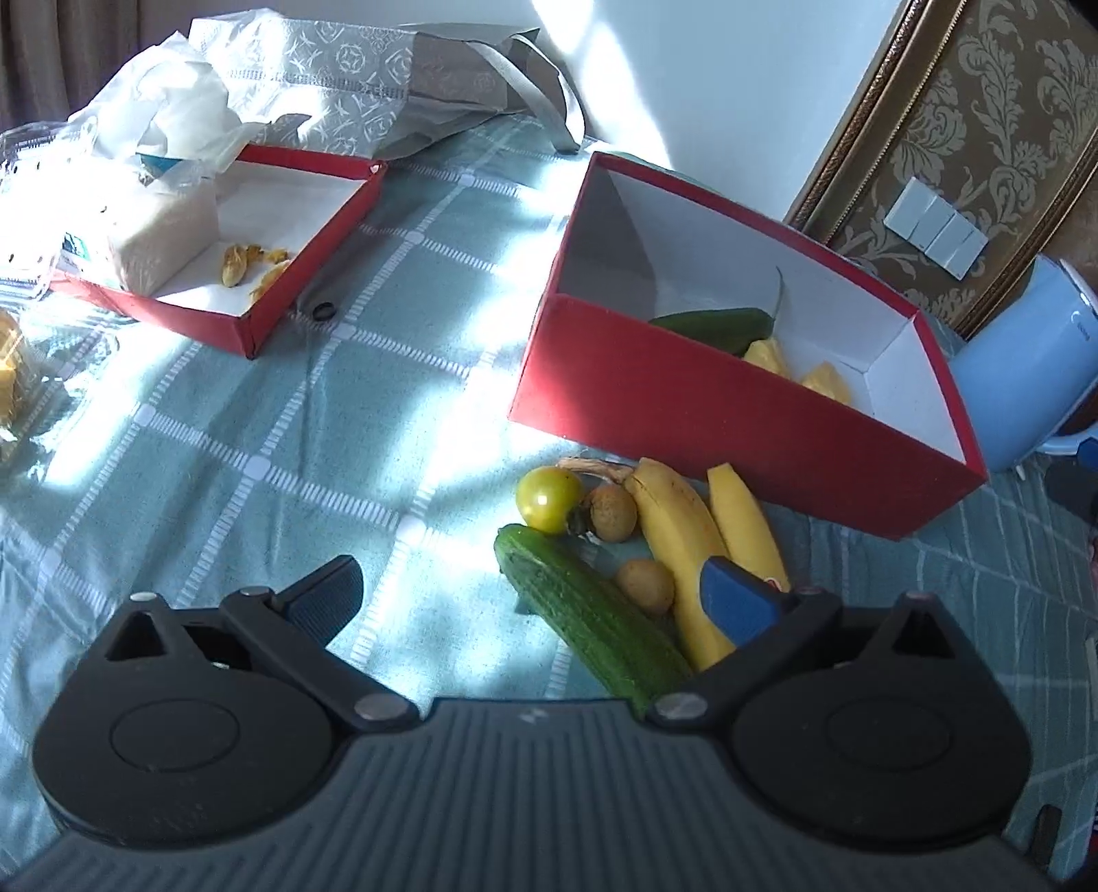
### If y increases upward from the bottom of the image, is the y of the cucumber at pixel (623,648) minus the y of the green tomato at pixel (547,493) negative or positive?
negative

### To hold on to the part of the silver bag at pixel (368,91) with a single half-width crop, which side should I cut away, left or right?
right

